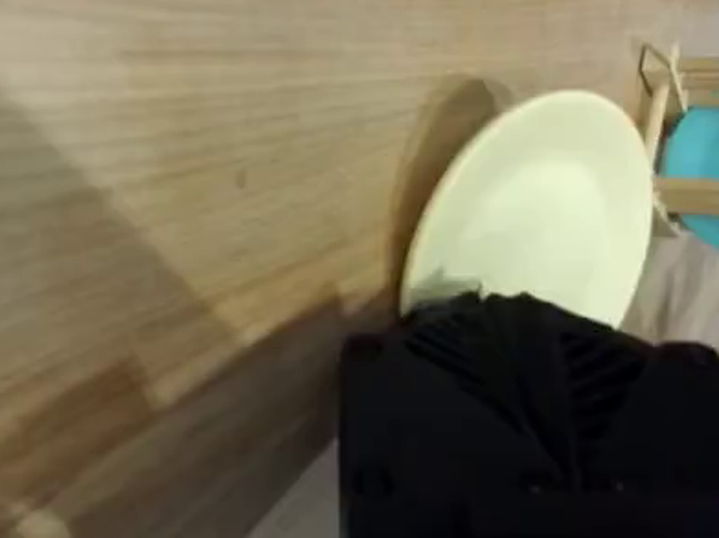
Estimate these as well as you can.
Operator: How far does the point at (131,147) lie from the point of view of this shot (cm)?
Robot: roughly 11 cm
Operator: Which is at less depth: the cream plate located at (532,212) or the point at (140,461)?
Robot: the point at (140,461)
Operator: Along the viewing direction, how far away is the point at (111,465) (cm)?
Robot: roughly 12 cm
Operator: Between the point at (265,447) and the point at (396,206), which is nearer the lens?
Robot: the point at (265,447)
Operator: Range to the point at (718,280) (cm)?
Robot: roughly 82 cm
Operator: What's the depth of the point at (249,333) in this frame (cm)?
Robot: roughly 14 cm
